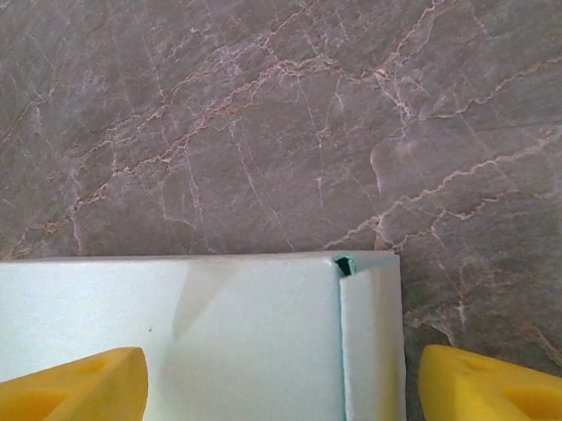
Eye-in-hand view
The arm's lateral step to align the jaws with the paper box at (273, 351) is 2 millimeters left.
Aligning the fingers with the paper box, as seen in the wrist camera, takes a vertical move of 4 millimeters up.
